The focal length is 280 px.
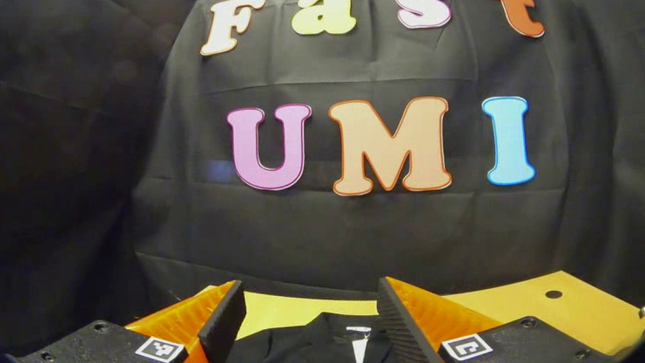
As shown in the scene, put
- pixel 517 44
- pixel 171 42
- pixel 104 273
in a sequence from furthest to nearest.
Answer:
pixel 171 42, pixel 104 273, pixel 517 44

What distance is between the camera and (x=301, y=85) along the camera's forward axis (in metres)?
0.796

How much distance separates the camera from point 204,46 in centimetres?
91.8

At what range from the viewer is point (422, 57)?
68.5cm

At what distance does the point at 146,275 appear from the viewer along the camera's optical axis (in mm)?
918

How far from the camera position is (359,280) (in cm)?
79.0

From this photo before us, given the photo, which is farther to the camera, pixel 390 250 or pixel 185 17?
pixel 185 17

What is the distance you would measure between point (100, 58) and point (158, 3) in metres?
0.379

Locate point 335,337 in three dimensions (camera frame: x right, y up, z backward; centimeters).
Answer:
(3.0, -36.9, -48.7)

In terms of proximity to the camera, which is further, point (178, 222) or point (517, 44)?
point (178, 222)

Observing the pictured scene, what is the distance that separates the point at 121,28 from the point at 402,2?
3.054ft

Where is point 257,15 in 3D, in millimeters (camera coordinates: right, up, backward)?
(-247, 710, -848)

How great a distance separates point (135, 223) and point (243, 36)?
3.017ft

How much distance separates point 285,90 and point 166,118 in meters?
0.514

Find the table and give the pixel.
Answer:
(564,308)

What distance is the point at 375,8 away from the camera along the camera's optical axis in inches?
28.15

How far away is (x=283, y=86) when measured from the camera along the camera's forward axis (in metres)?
0.815

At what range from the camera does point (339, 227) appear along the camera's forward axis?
0.787m
